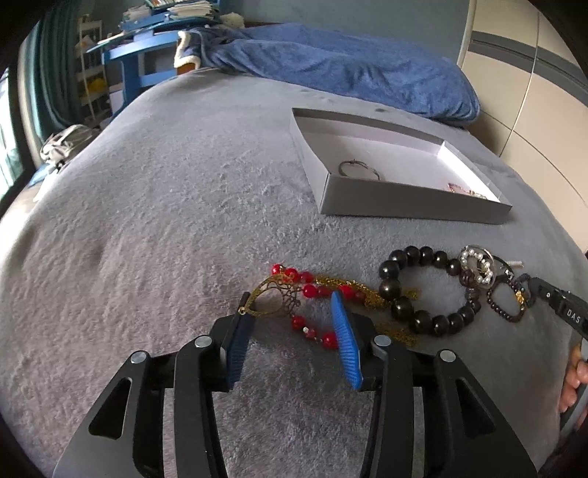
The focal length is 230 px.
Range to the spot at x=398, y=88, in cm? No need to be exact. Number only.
72

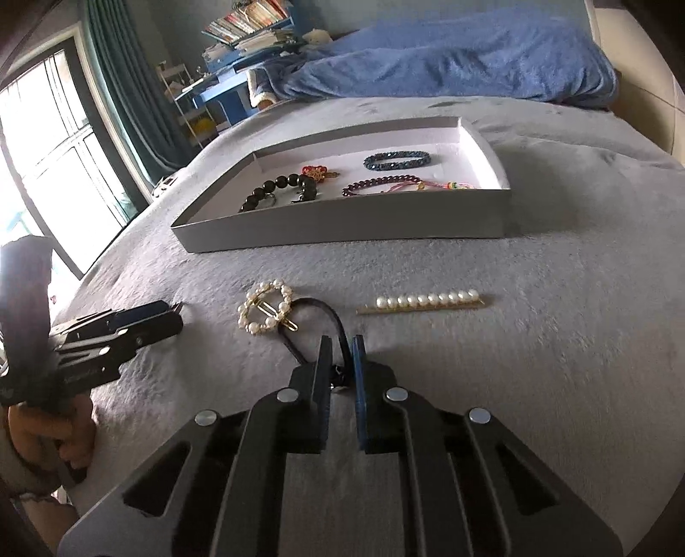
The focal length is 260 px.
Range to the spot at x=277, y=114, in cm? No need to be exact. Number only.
72

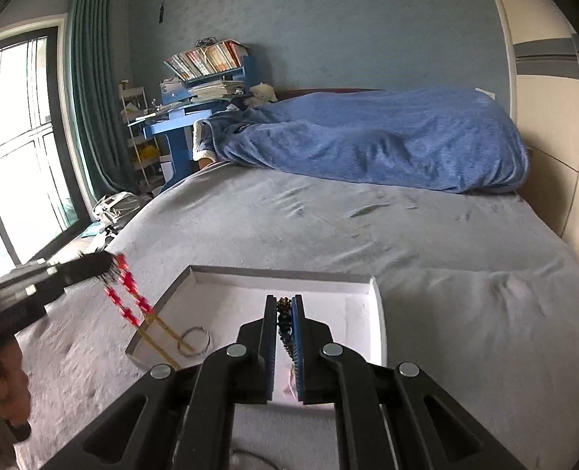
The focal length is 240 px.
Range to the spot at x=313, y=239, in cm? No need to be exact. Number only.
48

